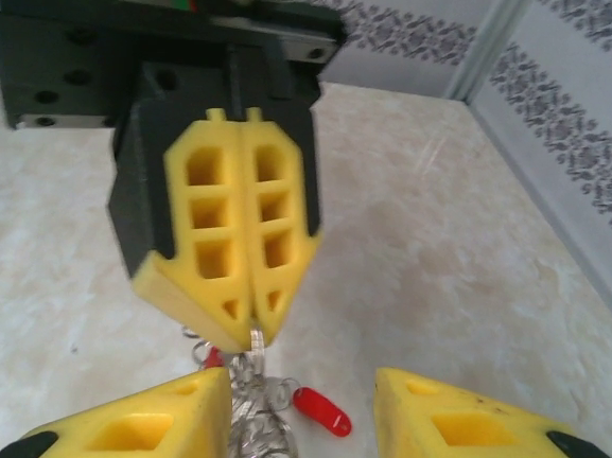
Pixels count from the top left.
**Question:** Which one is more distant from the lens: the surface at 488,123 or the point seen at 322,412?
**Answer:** the surface at 488,123

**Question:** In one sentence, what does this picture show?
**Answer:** A black and yellow robotic gripper holds part of a bunch of shiny silver metal items with red pieces above a beige marbled surface, with two more yellow gripper fingers at the bottom edge.

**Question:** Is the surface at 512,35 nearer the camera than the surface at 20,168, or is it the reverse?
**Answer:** the surface at 20,168

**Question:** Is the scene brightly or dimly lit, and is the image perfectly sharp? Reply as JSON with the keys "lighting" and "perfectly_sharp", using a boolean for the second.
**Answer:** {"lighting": "bright", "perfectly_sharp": false}

